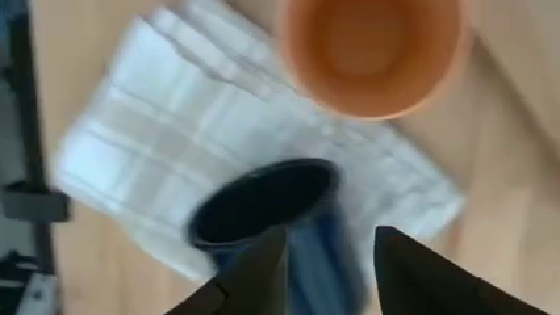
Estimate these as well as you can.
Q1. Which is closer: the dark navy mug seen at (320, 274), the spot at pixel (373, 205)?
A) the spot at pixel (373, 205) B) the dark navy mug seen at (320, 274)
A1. B)

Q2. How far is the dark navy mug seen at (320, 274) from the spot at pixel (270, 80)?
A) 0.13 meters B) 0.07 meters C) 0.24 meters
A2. A)

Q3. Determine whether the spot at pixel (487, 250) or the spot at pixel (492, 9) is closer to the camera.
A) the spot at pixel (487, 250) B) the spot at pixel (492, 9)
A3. B)

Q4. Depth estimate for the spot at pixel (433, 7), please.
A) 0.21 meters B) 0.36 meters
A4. A)

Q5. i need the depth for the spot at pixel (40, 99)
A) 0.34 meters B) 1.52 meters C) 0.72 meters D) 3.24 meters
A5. A)

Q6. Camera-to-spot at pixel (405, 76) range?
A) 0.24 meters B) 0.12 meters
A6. A)

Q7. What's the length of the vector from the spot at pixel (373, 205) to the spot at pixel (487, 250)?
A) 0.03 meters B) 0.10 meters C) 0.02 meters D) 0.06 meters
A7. B)

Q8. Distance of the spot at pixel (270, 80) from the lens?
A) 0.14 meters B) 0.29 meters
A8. B)

